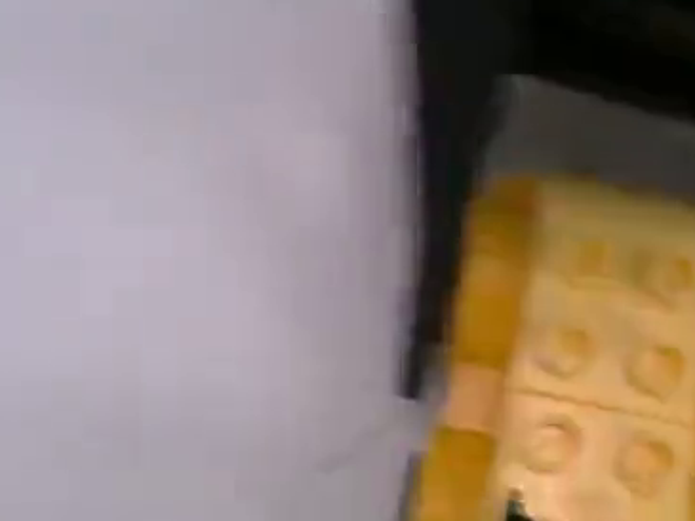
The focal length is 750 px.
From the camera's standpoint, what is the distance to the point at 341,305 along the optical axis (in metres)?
0.172

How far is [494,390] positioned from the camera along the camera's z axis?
0.434 feet

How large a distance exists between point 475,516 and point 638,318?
0.143 ft

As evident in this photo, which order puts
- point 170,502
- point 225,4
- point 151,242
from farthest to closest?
point 225,4 > point 151,242 > point 170,502

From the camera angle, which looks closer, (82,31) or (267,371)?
(267,371)

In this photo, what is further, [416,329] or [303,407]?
[303,407]

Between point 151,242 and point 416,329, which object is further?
point 151,242

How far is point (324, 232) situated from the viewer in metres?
0.179

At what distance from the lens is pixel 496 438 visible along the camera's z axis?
0.425ft

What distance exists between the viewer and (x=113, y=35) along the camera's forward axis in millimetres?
205

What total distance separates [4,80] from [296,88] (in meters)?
0.073

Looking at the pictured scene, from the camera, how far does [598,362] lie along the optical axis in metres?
0.120

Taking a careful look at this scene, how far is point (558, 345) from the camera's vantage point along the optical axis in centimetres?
12.2

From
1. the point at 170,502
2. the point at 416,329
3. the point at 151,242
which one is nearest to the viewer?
the point at 416,329

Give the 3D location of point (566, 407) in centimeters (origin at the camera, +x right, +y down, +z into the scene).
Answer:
(3.6, 2.4, 11.8)

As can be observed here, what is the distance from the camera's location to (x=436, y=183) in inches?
4.88

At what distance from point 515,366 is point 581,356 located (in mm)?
11

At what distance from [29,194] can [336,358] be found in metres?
0.085

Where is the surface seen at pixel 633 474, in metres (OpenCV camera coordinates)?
(0.046, 0.035, 0.114)

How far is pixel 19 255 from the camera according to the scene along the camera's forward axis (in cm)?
18.5

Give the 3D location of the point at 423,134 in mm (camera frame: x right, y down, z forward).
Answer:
(13, -21, 122)

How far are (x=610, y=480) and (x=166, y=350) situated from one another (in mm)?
102
